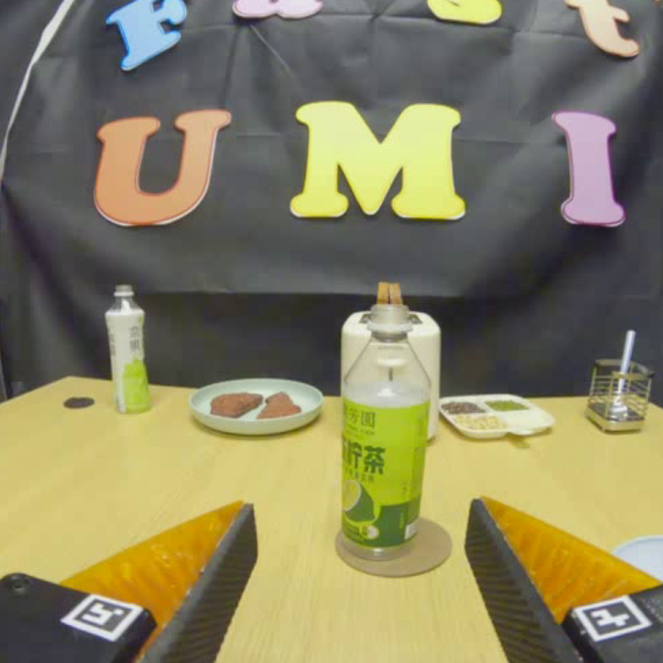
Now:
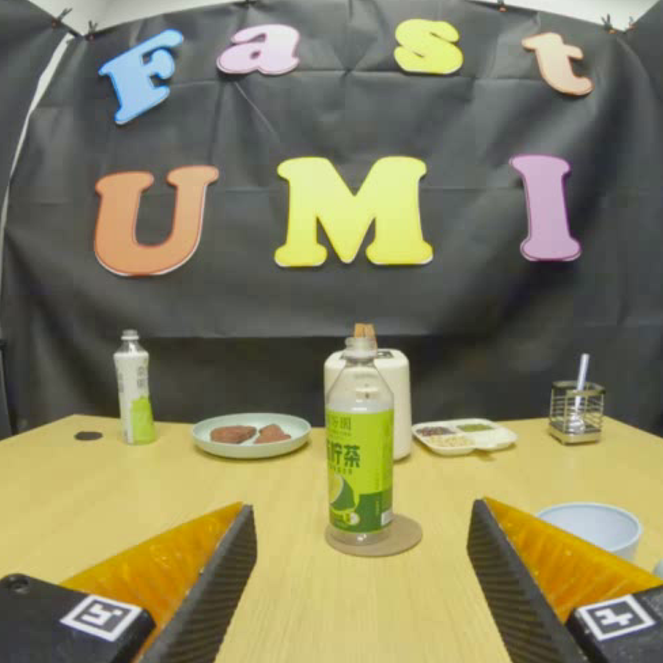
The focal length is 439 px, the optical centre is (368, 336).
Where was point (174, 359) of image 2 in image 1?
[176, 314]
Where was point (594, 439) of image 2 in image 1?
[636, 428]
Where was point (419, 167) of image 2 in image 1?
[452, 116]
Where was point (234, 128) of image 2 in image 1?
[250, 73]
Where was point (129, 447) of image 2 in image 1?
[122, 417]
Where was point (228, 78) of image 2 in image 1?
[245, 22]
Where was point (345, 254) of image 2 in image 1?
[369, 205]
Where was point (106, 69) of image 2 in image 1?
[114, 18]
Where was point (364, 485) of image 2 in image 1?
[387, 495]
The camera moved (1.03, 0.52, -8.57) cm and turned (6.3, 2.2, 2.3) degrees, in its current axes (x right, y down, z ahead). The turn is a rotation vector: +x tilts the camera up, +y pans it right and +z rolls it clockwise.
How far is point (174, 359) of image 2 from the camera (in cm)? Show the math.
Same point in image 1: (176, 314)
Lens distortion: too large to triangulate
Depth ~ 86.6 cm
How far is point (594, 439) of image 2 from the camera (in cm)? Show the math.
Same point in image 1: (636, 428)
Lens distortion: too large to triangulate
Depth ~ 63.2 cm
